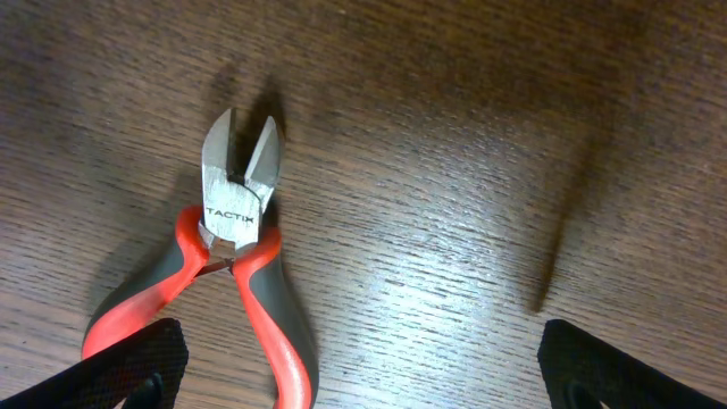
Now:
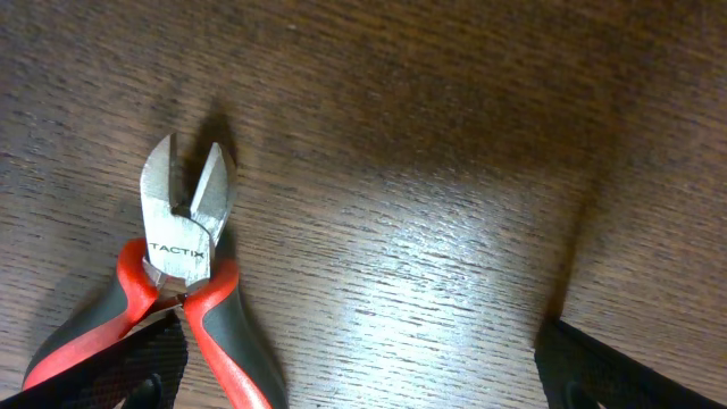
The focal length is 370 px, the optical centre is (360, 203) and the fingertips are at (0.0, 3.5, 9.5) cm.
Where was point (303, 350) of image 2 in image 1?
[335, 318]
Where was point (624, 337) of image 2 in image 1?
[640, 315]
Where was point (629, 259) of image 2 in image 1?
[649, 237]
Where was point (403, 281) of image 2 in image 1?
[431, 253]
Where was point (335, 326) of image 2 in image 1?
[365, 295]
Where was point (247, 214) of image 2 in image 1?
[291, 185]
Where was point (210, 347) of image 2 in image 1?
[254, 306]
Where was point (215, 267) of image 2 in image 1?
[261, 233]
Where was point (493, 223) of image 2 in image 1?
[518, 199]
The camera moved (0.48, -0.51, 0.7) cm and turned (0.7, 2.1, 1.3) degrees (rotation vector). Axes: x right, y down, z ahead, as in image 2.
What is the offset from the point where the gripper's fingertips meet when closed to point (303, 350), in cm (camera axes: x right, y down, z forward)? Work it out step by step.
Match in image 1: (335, 318)
Lens distortion: small
Without the rotation = (335, 318) rotated by (-0.7, -2.1, -1.3) degrees = (324, 324)
Disparity in y = 324 - 350 = -26 px
Pixels from centre = 324 - 203 = 121 px
Depth = (focal length × move down - pixels from centre × move ahead) / disparity = (370 × (-0.51) - 121 × 0.7) / (-26) = (-188.7 - 84.7) / (-26) = -273.4 / (-26) = 10.5 cm
Right of the camera = (x - centre x) × depth / focal length = (303 - 360) × 10.5 / 370 = -1.6 cm
Down from the camera = (y - centre y) × depth / focal length = (350 - 203) × 10.5 / 370 = 4.2 cm
Offset = (right, down, depth) - fingertips = (-1.6, 4.2, 10.5) - (0.0, 3.5, 9.5) = (-1.6, 0.7, 1.0) cm
Is that point where the fingertips would close? maybe
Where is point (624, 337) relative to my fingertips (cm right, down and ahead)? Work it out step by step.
Match in image 1: (640, 315)
Lens distortion: small
Without the rotation = (640, 315) rotated by (-0.7, -2.1, -1.3) degrees = (623, 311)
Disparity in y = 311 - 337 = -26 px
Pixels from centre = 311 - 203 = 108 px
Depth = (focal length × move down - pixels from centre × move ahead) / disparity = (370 × (-0.51) - 108 × 0.7) / (-26) = (-188.7 - 75.6) / (-26) = -264.3 / (-26) = 10.2 cm
Right of the camera ≈ 7.4 cm
Down from the camera ≈ 3.8 cm
Offset = (right, down, depth) - fingertips = (7.4, 3.8, 10.2) - (0.0, 3.5, 9.5) = (7.4, 0.3, 0.7) cm
Is that point where the fingertips would close? no
